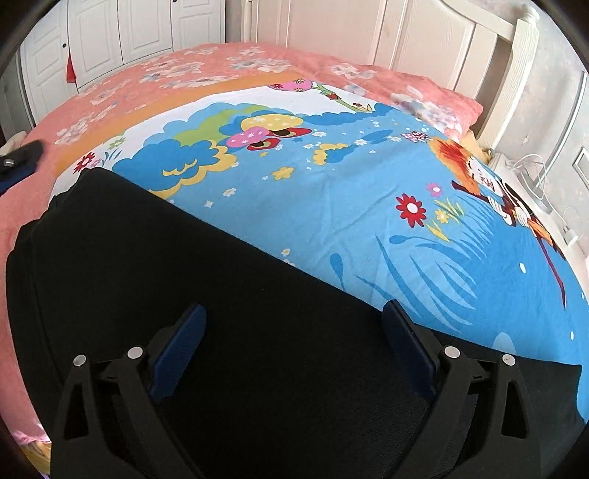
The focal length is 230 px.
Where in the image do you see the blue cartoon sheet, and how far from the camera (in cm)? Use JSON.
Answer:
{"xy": [331, 192], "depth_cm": 19.0}

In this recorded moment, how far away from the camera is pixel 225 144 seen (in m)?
0.24

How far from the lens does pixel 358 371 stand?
0.10 metres

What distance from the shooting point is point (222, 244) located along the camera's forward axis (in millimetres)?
134

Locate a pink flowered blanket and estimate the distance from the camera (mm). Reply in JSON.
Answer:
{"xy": [147, 81], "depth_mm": 498}

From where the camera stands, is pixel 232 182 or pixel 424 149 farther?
pixel 424 149

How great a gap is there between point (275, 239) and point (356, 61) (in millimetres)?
889

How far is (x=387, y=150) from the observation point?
24.8 centimetres

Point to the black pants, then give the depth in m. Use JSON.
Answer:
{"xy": [183, 258], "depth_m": 0.126}

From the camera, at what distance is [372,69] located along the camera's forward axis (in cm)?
49.9

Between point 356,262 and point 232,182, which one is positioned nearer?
point 356,262

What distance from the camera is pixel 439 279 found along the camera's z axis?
0.464 feet

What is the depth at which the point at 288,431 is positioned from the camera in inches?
3.21

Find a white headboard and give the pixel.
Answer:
(522, 74)

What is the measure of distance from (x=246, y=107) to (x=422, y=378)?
37.4 cm

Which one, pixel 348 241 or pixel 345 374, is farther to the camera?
pixel 348 241

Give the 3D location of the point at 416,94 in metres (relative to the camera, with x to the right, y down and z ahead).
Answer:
(0.266, -0.334, 0.369)

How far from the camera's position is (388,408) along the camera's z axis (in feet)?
0.29

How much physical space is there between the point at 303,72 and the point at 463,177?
19.70 inches

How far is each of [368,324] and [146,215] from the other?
165 millimetres

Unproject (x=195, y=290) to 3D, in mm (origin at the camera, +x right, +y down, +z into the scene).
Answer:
(-56, 25, 116)
